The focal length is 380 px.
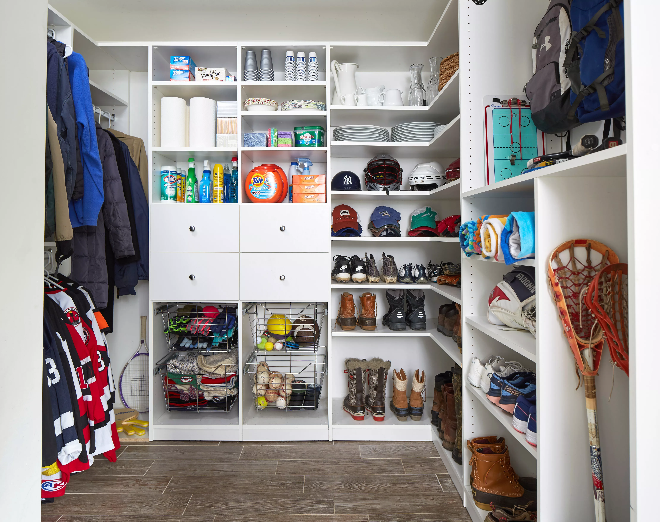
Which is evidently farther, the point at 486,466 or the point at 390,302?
the point at 390,302

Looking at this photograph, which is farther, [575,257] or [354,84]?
[354,84]

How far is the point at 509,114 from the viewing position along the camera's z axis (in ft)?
5.51

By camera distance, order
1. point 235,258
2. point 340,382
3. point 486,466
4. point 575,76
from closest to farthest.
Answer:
point 575,76, point 486,466, point 235,258, point 340,382

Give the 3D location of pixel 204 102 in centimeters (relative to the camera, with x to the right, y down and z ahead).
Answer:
(-78, -98, 239)

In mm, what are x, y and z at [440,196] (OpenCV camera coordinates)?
(705, -412, 2459)

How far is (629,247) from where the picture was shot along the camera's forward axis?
0.76 metres

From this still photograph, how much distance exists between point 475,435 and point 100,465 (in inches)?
76.2

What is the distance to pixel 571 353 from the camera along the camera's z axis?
108cm

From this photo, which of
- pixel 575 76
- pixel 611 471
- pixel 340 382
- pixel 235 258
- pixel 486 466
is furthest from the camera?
pixel 340 382

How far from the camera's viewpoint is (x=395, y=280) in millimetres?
2434

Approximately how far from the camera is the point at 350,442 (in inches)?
90.5

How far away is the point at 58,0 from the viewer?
6.88ft

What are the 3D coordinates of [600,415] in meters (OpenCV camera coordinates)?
(0.72, 0.41, 1.02)

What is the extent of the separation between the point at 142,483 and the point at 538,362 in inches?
74.5

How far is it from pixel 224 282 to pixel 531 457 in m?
1.81

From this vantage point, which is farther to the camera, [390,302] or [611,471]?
[390,302]

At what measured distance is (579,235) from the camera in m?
1.07

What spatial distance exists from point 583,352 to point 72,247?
2.10 metres

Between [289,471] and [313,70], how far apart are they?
228cm

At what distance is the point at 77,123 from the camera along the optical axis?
1835mm

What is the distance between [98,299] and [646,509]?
229cm

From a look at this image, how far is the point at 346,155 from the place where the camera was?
8.69ft
